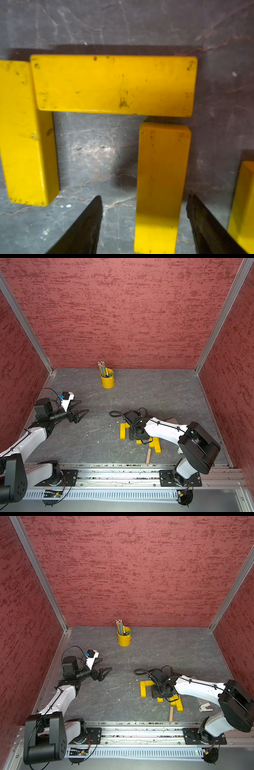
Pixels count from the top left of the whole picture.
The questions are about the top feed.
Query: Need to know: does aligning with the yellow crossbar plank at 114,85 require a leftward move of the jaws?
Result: Yep.
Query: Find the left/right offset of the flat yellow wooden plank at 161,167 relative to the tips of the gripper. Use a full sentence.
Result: To line the gripper up with the flat yellow wooden plank at 161,167, it needs to move 1.0 cm to the right.
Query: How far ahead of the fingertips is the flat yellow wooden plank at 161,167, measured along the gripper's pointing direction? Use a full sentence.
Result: Ignoring sideways offset, the flat yellow wooden plank at 161,167 is ahead of the fingertips along the approach axis by 0.6 cm.
